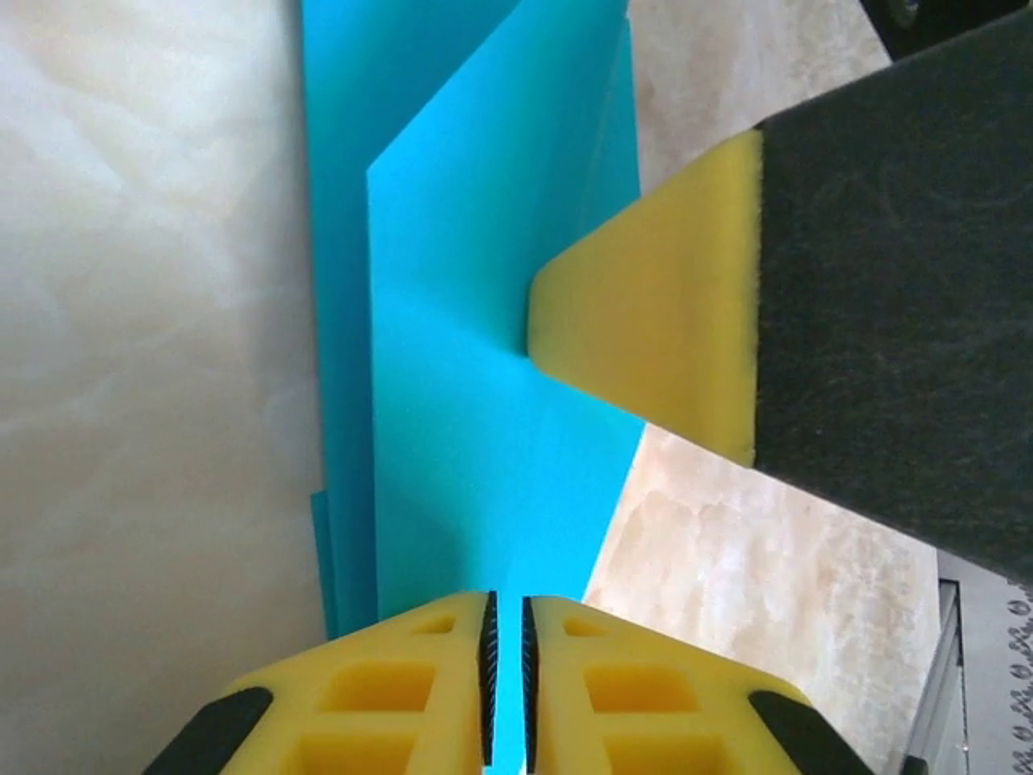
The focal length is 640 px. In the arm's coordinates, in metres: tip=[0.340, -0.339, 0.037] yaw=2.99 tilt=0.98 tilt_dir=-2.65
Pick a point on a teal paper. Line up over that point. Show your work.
Teal paper: at (378, 55)
Going straight down, the gripper lands at: (419, 601)
Offset right in the image: about -0.017 m
Offset up in the image: about 0.084 m
Image right, in the arm's axes = (cos(yaw), sin(yaw)) = (cos(2.99), sin(2.99)) = (-0.989, 0.151)
Image up, in the arm's axes = (-sin(yaw), cos(yaw)) = (-0.151, -0.989)
Move = offset right * image right + offset up * image up = -0.017 * (-0.989, 0.151) + 0.084 * (-0.151, -0.989) = (0.004, -0.086) m
New position = tip + move = (0.340, -0.339) + (0.004, -0.086) = (0.344, -0.425) m
Distance to move = sqrt(0.004^2 + (-0.086)^2) = 0.086 m
Already lined up (within 0.02 m)? 0.086 >= 0.02, so no
